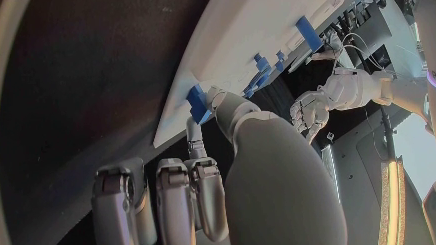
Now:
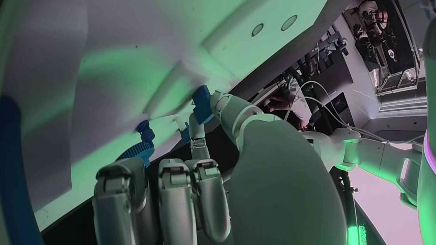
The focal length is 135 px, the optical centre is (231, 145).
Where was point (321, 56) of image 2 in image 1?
[358, 10]
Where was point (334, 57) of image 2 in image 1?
[371, 10]
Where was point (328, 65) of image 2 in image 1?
[366, 18]
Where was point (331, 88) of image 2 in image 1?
[371, 41]
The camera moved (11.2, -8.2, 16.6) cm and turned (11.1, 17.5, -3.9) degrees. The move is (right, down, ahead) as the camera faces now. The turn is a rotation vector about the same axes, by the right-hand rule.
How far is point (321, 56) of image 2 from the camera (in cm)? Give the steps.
Same point in image 1: (358, 10)
Lens distortion: too large to triangulate
Depth by eye ≈ 102.5 cm
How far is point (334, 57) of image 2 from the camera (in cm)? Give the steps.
Same point in image 1: (371, 10)
Lens distortion: too large to triangulate
Depth by eye ≈ 97.0 cm
